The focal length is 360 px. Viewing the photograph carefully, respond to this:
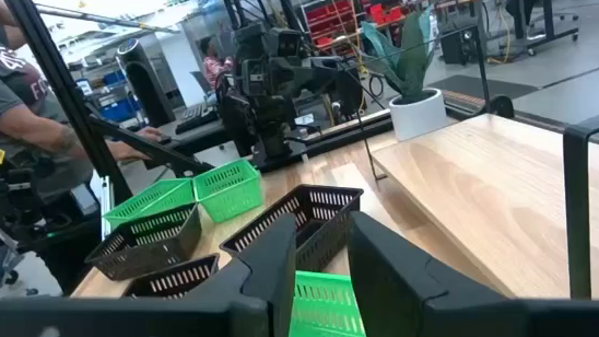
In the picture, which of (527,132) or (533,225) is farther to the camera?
(527,132)

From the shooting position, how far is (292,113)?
0.767m

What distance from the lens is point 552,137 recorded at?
424mm

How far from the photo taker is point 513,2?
3720mm

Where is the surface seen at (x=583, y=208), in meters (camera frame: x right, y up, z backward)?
(0.119, -0.017, -0.151)

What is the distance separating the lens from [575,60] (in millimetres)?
3268

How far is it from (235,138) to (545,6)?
4093 millimetres

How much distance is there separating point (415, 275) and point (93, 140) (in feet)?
2.699

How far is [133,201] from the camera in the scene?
0.728 metres

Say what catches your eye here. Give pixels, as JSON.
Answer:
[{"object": "person", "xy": [1, 89]}]

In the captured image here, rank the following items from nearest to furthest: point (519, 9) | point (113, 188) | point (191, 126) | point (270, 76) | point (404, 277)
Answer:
point (404, 277) → point (270, 76) → point (113, 188) → point (191, 126) → point (519, 9)

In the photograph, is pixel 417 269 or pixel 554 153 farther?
pixel 554 153

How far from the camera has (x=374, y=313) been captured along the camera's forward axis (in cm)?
8.1

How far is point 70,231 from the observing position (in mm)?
804

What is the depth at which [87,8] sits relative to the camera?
326.0 cm

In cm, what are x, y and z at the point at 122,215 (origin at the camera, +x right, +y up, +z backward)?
(-35.6, -9.4, -70.3)

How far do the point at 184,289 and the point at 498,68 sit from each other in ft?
14.112

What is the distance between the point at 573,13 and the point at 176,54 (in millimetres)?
4297
